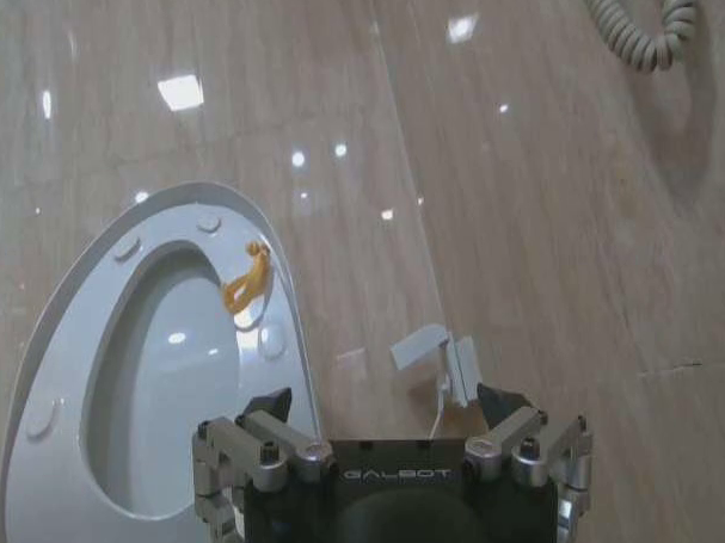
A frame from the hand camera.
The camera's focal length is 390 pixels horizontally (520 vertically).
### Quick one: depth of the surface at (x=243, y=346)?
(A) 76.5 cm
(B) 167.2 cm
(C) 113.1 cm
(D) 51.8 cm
D

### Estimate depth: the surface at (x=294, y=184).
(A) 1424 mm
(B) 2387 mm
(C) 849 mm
C

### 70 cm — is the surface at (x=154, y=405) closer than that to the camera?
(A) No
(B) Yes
B

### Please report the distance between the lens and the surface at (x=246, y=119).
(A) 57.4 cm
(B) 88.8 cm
B

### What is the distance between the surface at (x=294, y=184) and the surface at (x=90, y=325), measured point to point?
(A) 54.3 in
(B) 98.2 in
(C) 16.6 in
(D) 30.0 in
C

